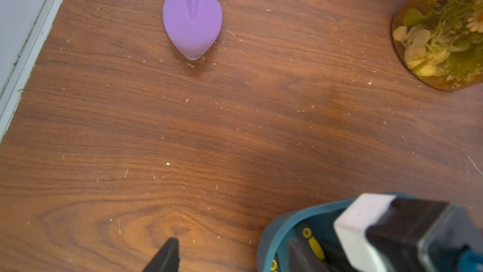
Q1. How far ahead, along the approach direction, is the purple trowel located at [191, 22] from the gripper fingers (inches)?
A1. 8.3 inches.

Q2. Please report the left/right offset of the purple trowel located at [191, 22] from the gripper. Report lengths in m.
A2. 0.049 metres left.

